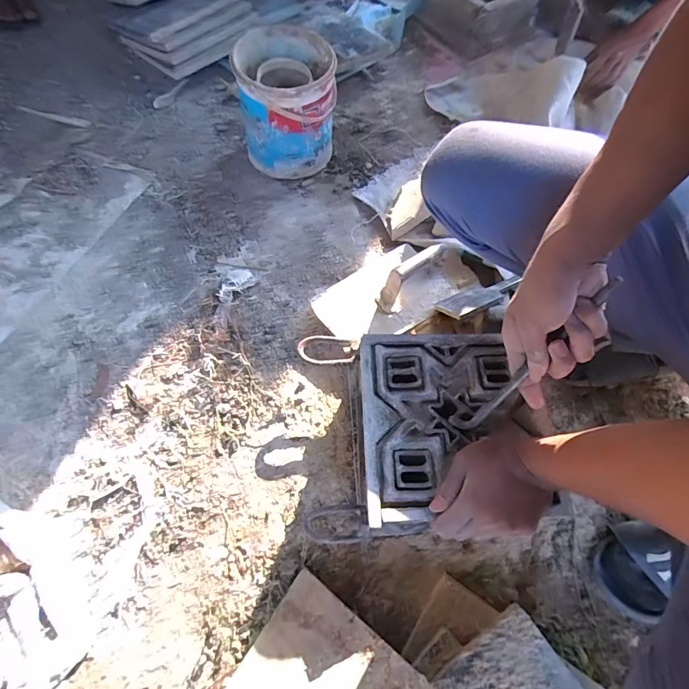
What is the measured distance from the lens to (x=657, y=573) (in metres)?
0.511

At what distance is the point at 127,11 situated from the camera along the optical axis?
91.3 centimetres

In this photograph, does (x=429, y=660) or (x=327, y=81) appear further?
(x=327, y=81)

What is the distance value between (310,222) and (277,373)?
0.319 metres

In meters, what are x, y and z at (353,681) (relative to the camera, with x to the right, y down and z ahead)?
(0.009, 0.356, 0.427)

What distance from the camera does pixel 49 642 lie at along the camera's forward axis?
1.560 ft

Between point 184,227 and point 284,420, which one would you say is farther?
point 184,227

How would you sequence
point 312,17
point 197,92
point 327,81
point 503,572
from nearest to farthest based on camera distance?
point 503,572, point 327,81, point 197,92, point 312,17

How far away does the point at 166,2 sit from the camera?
0.915 metres

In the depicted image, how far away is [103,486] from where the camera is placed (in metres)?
0.555

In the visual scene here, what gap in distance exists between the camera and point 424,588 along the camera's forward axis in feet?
1.703

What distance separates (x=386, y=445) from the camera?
1.549 ft

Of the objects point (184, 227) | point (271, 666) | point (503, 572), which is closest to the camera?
point (271, 666)

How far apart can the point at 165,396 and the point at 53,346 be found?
0.705 ft

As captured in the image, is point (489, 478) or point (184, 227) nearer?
point (489, 478)

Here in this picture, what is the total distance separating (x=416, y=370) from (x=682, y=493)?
0.299 meters

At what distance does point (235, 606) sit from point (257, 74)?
84.5 centimetres

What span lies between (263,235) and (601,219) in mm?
566

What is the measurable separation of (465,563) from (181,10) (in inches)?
47.91

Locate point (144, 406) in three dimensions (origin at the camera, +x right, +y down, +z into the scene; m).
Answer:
(-0.299, 0.092, 0.604)

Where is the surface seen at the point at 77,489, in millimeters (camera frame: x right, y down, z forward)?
(-366, 199, 555)

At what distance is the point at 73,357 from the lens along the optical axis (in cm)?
64.3

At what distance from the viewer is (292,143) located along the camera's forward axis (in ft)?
2.455
